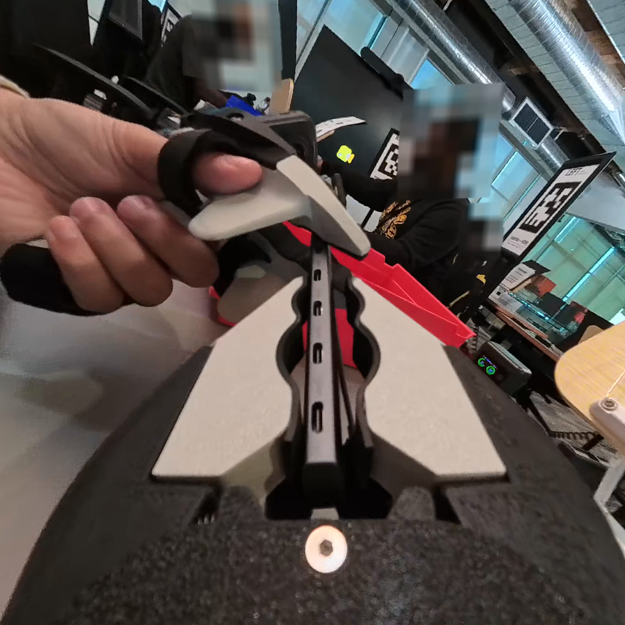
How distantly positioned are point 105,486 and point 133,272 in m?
0.12

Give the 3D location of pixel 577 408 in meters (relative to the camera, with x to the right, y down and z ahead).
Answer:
(0.257, 0.093, 0.315)

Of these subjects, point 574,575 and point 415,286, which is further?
point 415,286

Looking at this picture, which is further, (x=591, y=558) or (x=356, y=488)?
(x=356, y=488)

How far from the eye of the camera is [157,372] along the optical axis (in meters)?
0.23

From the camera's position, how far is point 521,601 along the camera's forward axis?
0.140ft

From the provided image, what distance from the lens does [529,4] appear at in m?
2.72

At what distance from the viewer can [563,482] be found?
0.193 feet

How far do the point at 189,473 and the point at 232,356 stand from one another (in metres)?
0.03

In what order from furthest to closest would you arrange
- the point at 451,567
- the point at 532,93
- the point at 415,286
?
the point at 532,93 > the point at 415,286 > the point at 451,567

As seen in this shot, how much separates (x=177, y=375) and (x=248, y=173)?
96 millimetres

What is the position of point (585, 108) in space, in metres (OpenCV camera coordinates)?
(2.833, -2.115, 3.379)

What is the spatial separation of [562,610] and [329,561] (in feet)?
0.10

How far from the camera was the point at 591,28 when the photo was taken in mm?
3074

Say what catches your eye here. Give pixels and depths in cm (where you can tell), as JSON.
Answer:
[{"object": "slim dark hub", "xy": [319, 374], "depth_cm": 8.9}, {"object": "red bin", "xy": [400, 291]}]

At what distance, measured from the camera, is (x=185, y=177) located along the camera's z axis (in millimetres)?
150

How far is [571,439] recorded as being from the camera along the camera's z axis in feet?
7.07

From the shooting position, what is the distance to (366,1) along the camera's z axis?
4.30 m
